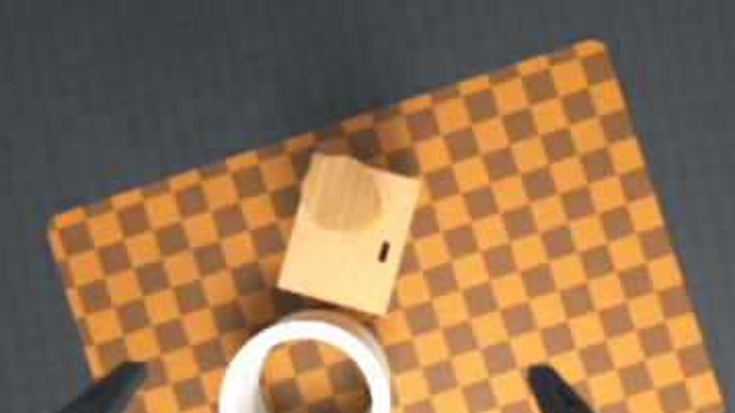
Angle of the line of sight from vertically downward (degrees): 5
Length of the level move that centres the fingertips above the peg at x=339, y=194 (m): 0.053
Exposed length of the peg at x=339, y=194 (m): 0.065
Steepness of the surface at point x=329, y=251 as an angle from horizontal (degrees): 0
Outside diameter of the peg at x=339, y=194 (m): 0.027
